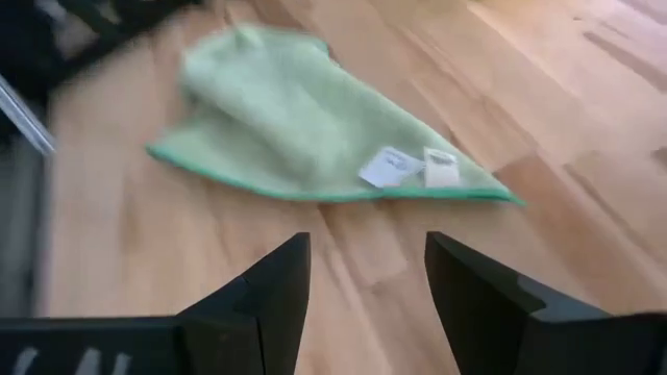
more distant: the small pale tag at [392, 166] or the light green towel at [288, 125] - The light green towel
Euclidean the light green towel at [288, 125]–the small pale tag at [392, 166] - 4.4 inches
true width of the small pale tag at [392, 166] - 1.4 inches
